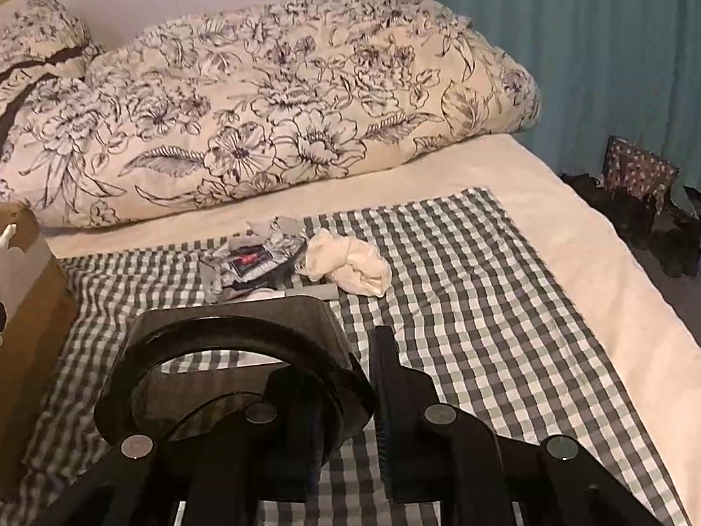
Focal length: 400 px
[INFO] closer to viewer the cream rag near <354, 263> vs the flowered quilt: The cream rag
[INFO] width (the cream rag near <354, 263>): 0.05 m
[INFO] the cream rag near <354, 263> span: 0.09 m
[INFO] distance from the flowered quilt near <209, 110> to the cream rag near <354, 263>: 0.36 m
